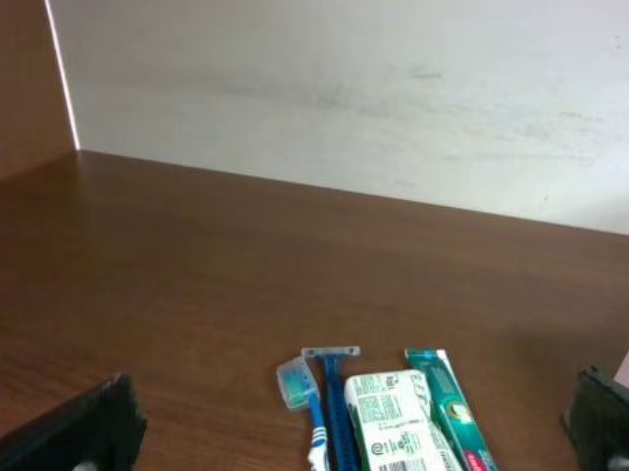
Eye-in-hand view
[request] Let me check the distance from the spot at column 198, row 192 to the spot at column 219, row 347. (in cm)
[reply] Approximately 31.3 centimeters.
[request] Depth estimate for the spot at column 387, row 134, please. (in cm)
[reply] Approximately 59.7 centimeters.
[request] Looking at this photo, what's the depth of the spot at column 70, row 26? (in cm)
[reply] Approximately 66.0 centimeters.
[request] Judging from the image, how far is the spot at column 213, row 112 from the spot at column 387, row 134? (in cm)
[reply] Approximately 25.2 centimeters.
[request] Given the spot at column 219, row 347 and the spot at column 29, row 204, return the one closer to the camera.
[reply] The spot at column 219, row 347.
[request] Please tell me the depth of the spot at column 213, row 112 as seen from the camera. (in cm)
[reply] Approximately 65.5 centimeters.
